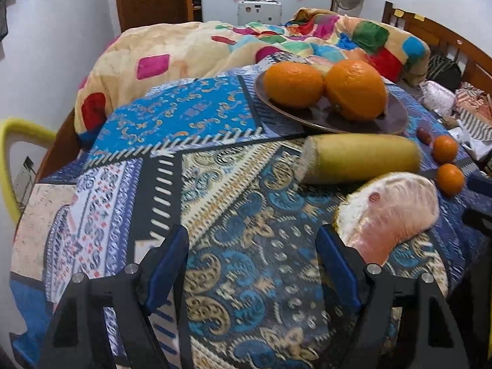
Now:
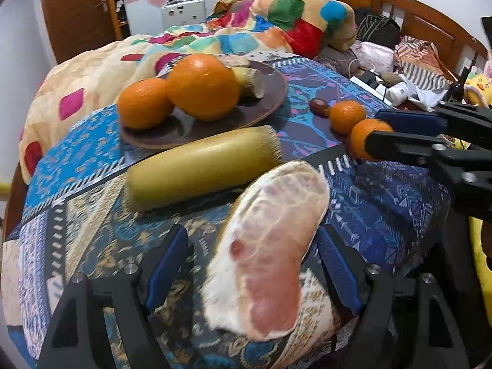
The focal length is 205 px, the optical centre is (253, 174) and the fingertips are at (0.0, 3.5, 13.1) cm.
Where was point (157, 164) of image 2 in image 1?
[343, 143]
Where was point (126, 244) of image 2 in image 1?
[288, 214]
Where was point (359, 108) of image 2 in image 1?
[455, 144]
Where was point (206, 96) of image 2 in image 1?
[373, 100]
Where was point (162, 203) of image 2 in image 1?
[336, 179]
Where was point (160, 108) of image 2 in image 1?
[317, 94]
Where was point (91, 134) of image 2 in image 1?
[205, 96]
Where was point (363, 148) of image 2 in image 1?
[461, 180]
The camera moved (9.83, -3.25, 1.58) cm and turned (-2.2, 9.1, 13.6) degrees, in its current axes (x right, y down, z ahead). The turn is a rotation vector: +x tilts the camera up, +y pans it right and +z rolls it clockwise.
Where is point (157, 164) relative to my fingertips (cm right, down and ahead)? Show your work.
Same point in image 1: (343, 143)
Lens distortion: too large to triangulate
Depth ≈ 12.2 cm
Right of the camera ≈ -6.1 cm
Down from the camera ≈ -0.6 cm
From the fingertips = (right, down, depth) − fingertips = (-6.1, -0.6, 12.2) − (0.0, 3.5, 13.1) = (-6.1, -4.1, -0.9) cm
Is that point where the fingertips would close? no
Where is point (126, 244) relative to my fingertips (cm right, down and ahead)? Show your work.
Same point in image 1: (288, 214)
Lens distortion: too large to triangulate
Depth ≈ 12.0 cm
Right of the camera ≈ -9.1 cm
Down from the camera ≈ 5.1 cm
From the fingertips = (right, down, depth) − fingertips = (-9.1, 5.1, 12.0) − (0.0, 3.5, 13.1) = (-9.1, 1.6, -1.1) cm
Is that point where the fingertips would close? no
